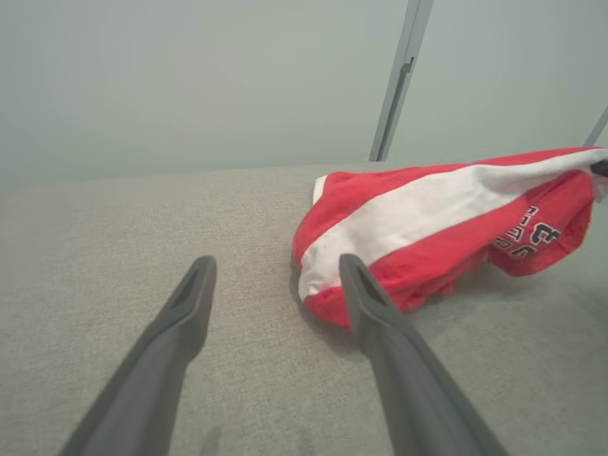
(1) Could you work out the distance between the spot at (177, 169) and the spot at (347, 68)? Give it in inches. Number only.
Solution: 17.6
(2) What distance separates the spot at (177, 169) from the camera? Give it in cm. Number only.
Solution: 68.8
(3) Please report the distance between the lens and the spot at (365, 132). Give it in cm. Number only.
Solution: 83.9
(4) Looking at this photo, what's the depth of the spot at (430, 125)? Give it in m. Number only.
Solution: 0.921
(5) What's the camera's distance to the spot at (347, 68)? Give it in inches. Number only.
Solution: 28.5
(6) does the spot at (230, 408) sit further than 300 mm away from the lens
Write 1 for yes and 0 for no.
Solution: 0
